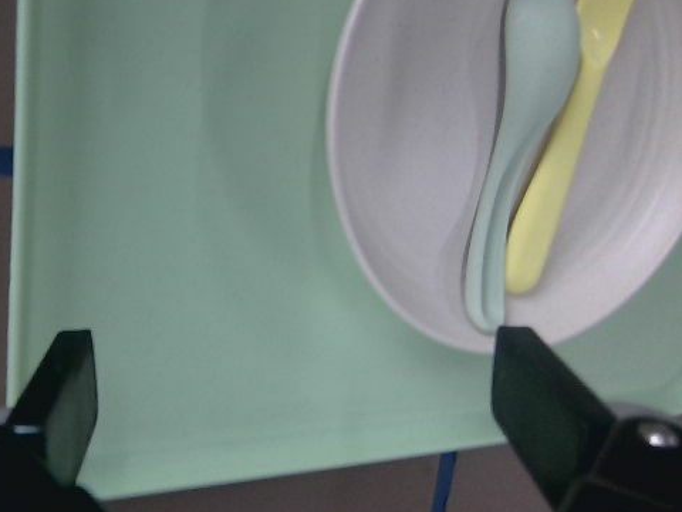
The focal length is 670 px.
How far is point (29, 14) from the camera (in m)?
0.195
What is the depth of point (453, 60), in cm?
25.5
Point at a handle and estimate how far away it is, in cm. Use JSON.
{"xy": [540, 208], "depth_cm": 28.0}
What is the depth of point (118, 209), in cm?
22.1
